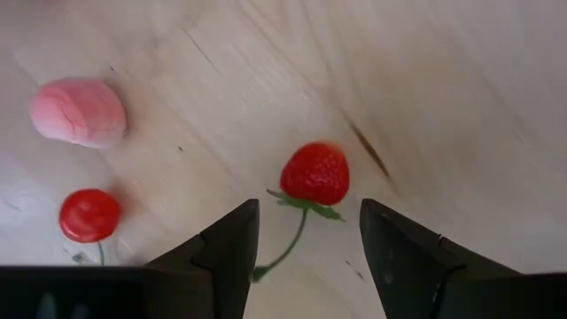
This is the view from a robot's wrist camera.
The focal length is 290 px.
Getting the fingertips onto the red cherry seen at (89,213) requires moving 3.9 in to the left, 0.4 in down and 0.7 in forward.
For the tool tip to get to the small red strawberry seen at (316,173), move it 0.0 in to the right, 0.7 in up and 0.2 in back.
